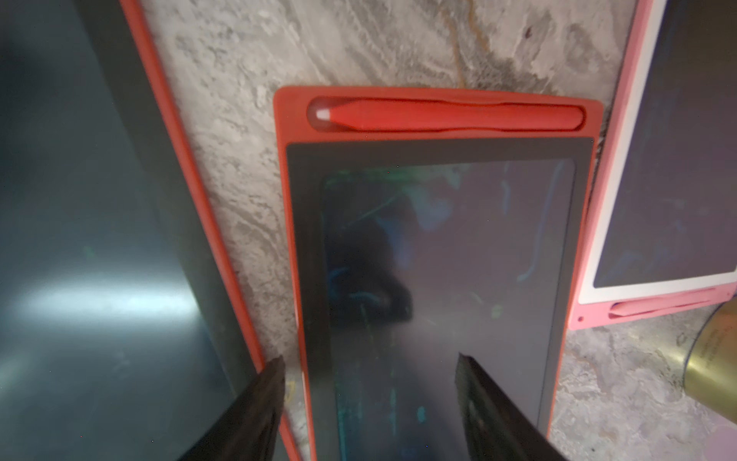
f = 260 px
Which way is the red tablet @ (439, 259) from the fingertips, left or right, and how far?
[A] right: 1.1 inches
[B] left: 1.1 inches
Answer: A
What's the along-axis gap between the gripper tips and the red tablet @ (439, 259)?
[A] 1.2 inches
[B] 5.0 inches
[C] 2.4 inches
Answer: A
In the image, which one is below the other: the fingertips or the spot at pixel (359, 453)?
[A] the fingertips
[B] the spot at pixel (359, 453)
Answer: B
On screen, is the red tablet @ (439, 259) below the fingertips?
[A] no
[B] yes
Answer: A
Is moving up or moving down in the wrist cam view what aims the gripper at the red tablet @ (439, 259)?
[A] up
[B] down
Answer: A
